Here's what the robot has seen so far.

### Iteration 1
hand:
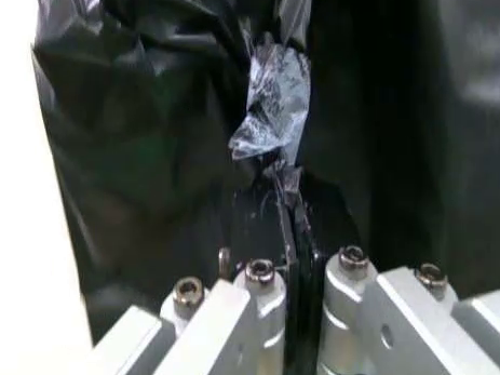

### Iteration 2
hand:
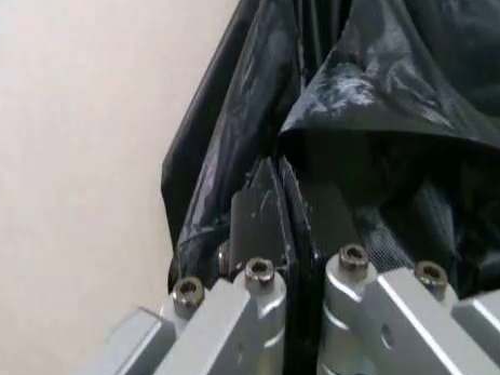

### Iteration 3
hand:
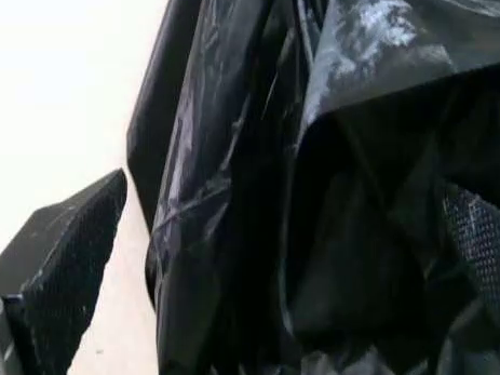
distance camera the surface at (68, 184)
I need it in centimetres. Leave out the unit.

26.7

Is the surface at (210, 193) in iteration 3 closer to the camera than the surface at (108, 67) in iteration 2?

Yes

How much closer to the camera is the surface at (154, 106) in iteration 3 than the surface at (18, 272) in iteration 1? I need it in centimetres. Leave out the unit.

7.2

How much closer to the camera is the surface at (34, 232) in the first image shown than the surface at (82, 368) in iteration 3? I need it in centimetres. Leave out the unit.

5.7

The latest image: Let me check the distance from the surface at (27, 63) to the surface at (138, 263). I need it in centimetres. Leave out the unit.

14.0

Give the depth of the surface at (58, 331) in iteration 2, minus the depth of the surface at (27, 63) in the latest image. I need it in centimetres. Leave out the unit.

10.3

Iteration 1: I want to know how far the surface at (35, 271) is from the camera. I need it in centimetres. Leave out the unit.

28.0

